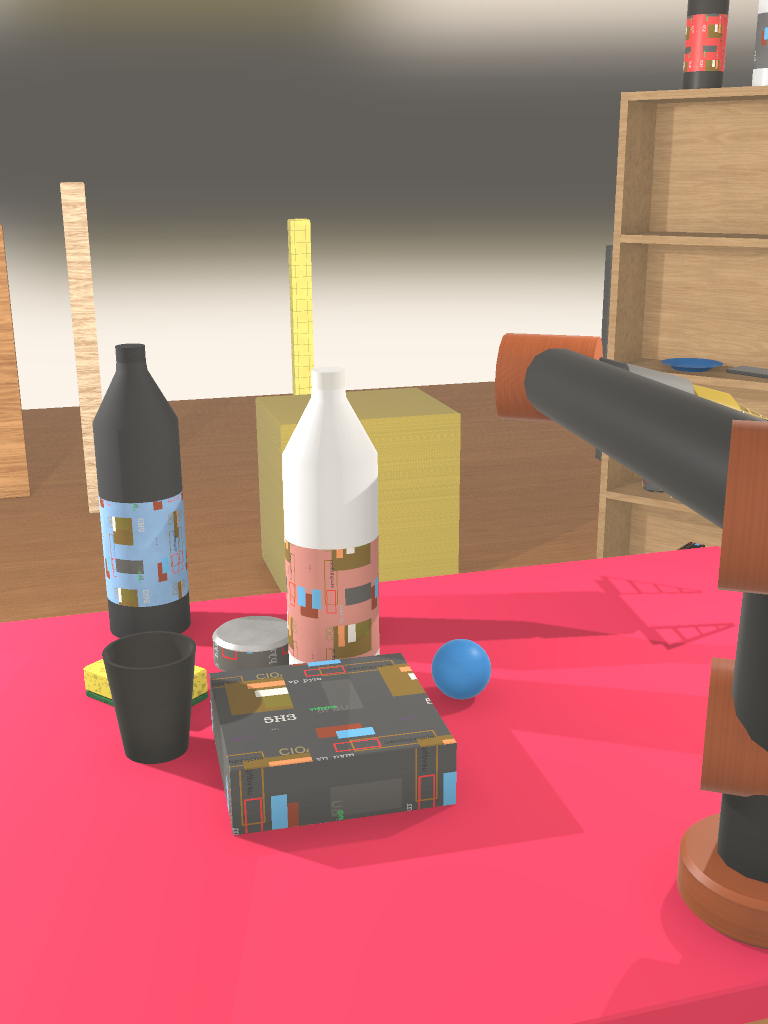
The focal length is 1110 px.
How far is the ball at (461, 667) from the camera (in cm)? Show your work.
Real size ≈ 5.5 cm
Edges: (461, 639), (461, 698)
Apparent size = 698 - 639 = 59 px
Depth = focal length * real size / apparent size = 1110 * 5.5 / 59 = 103.5 cm
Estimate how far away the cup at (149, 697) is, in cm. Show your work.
Real size ≈ 11.3 cm
Edges: (149, 632), (149, 763)
Apparent size = 763 - 632 = 131 px
Depth = focal length * real size / apparent size = 1110 * 11.3 / 131 = 95.7 cm
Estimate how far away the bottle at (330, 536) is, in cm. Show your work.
Real size ≈ 27.0 cm
Edges: (328, 367), (332, 659)
Apparent size = sqrt((332 - 328)^2 + (659 - 367)^2) = 292 px
Depth = focal length * real size / apparent size = 1110 * 27.0 / 292 = 102.6 cm
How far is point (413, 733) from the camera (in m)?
0.88
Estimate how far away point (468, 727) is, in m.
1.00
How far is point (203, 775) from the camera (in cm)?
92.5
